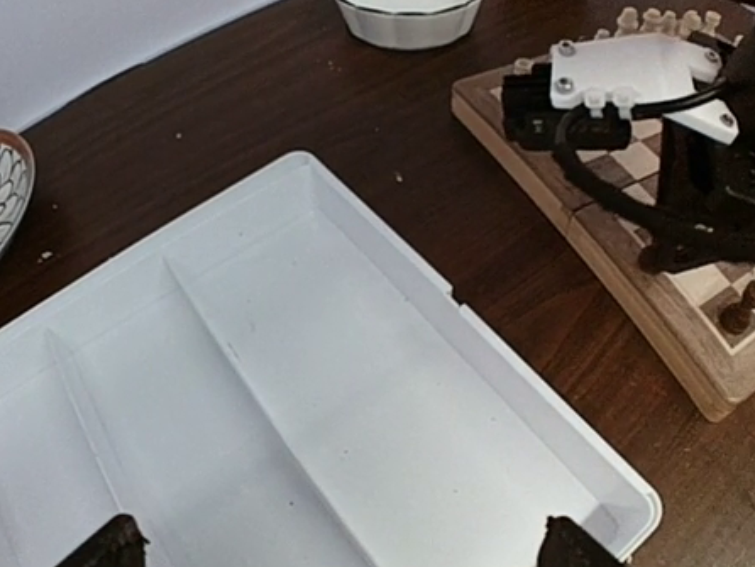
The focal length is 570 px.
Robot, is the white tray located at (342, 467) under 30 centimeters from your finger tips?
Yes
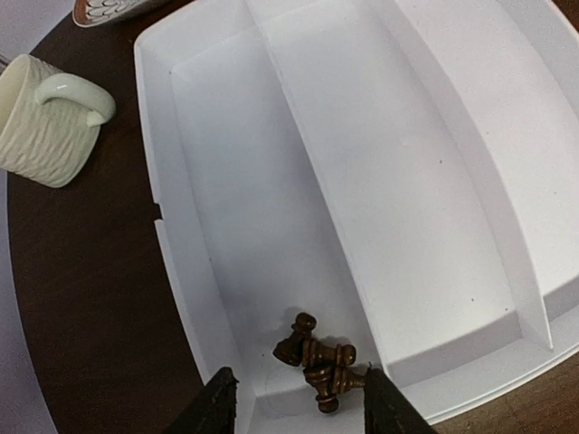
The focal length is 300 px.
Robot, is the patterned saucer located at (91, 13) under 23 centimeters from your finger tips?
No
